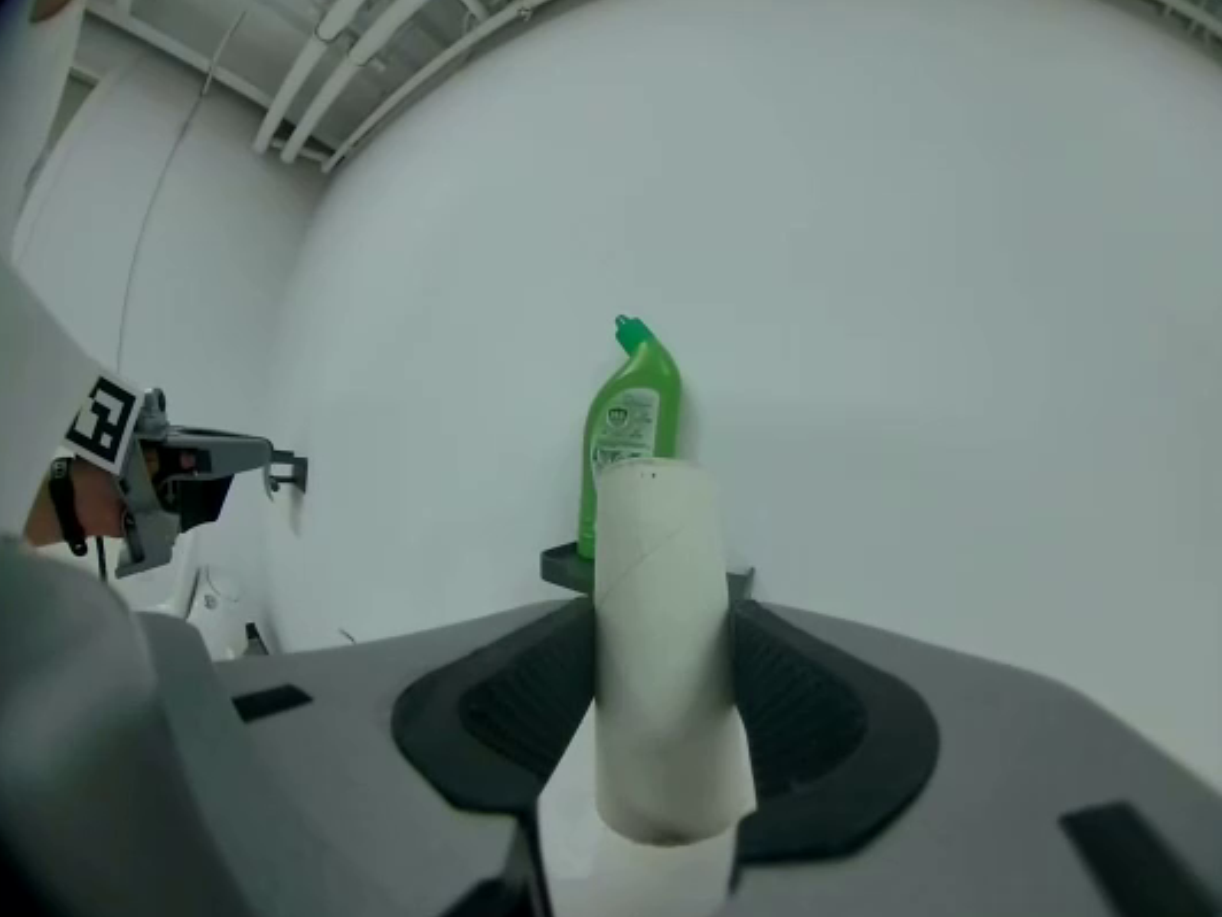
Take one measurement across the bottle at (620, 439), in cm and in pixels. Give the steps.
Physical size ≈ 8.4 cm
Edge pixels: (583, 437), (675, 444)
Size in the image = √((675 − 583)² + (444 − 437)²) = 92 px
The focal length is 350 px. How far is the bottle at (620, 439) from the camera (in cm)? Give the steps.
Depth = focal length × physical size / size in the image = 350 × 8.4 / 92 = 32.0 cm
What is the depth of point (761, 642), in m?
0.089
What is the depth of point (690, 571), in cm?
9.8
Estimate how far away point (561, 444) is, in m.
0.390
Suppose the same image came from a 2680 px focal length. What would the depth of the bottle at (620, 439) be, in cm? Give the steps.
Depth = focal length × physical size / size in the image = 2680 × 8.4 / 92 = 244.7 cm
